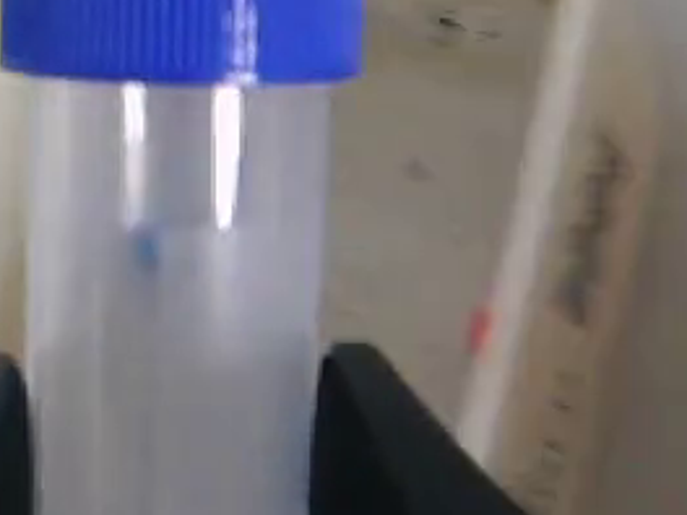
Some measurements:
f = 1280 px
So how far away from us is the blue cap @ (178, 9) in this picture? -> 3.7 inches
